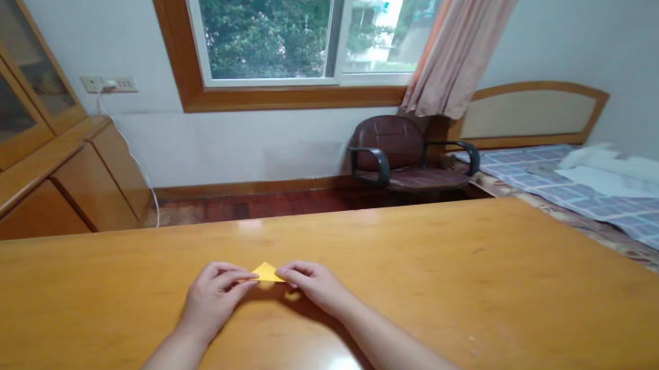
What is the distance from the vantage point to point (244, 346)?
0.33 meters

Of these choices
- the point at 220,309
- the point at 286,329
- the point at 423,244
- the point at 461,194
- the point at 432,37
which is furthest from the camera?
the point at 461,194

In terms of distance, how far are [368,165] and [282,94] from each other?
71.1 centimetres

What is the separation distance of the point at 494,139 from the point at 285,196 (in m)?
1.45

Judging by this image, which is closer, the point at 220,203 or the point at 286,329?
the point at 286,329

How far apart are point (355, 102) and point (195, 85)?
907 millimetres

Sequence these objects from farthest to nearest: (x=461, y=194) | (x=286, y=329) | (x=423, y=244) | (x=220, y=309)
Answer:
(x=461, y=194), (x=423, y=244), (x=286, y=329), (x=220, y=309)

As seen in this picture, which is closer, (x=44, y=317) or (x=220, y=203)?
(x=44, y=317)

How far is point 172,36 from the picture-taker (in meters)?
1.35

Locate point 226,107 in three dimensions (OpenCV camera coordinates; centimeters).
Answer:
(-57.6, -56.5, 161.1)

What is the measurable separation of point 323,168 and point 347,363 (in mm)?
1793

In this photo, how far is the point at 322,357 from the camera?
0.34 m

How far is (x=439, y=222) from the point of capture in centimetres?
68.0

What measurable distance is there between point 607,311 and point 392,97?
1.69 metres

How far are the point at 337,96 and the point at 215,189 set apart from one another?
110.0 centimetres

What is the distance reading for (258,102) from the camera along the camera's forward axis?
1660 millimetres

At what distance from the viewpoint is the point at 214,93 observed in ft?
5.04

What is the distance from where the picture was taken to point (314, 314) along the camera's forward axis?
409 millimetres

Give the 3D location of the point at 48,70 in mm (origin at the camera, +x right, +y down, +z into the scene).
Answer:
(-1244, -682, 1200)

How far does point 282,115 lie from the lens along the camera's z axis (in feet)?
5.83

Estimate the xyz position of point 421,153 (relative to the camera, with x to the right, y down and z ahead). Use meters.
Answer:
(0.563, -0.250, 1.971)

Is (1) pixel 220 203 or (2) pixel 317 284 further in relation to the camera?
(1) pixel 220 203

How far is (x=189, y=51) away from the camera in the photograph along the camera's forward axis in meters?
1.41
